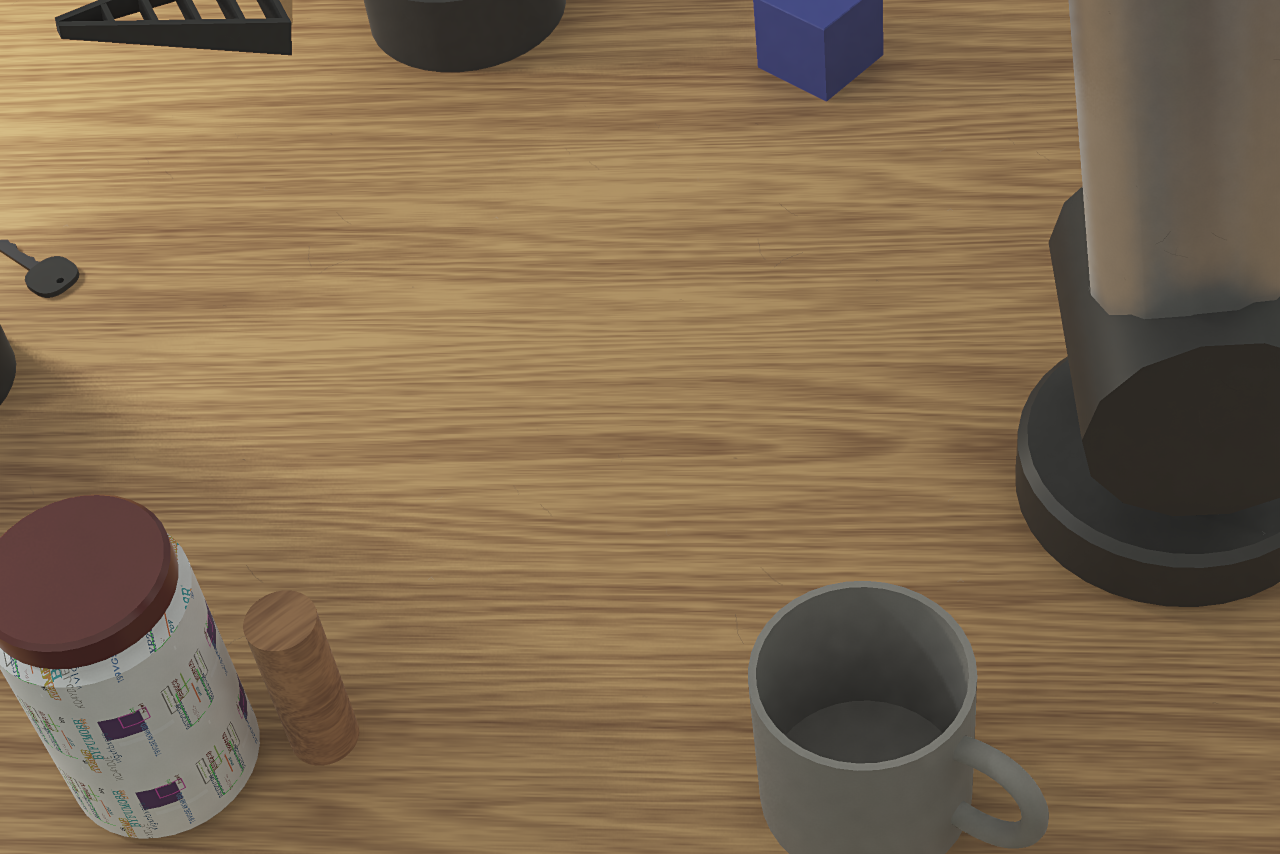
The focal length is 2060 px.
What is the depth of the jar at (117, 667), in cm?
75.5
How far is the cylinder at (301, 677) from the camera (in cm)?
81.2
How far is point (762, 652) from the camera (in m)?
0.776
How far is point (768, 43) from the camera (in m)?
1.103
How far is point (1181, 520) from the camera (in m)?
0.850
